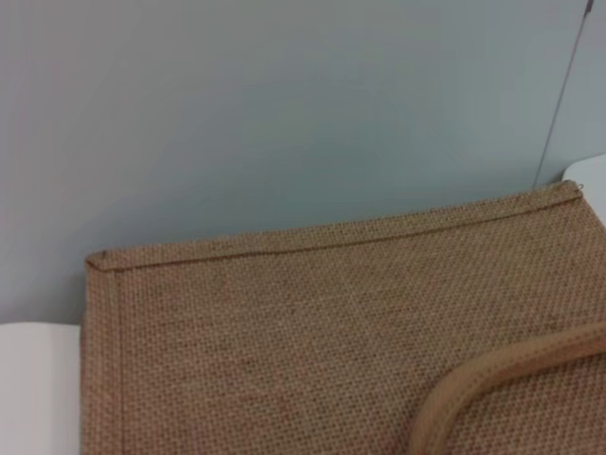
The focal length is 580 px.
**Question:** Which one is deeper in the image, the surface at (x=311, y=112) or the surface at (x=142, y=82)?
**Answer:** The surface at (x=311, y=112)

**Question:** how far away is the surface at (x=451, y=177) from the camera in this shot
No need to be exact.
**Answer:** 0.39 m

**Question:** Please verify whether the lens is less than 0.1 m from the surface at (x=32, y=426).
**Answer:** No

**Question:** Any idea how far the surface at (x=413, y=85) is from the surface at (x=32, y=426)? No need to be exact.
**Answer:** 0.27 m

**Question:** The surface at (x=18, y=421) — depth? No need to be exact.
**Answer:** 0.26 m

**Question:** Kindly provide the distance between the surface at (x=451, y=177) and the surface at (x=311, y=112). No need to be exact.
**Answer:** 0.13 m

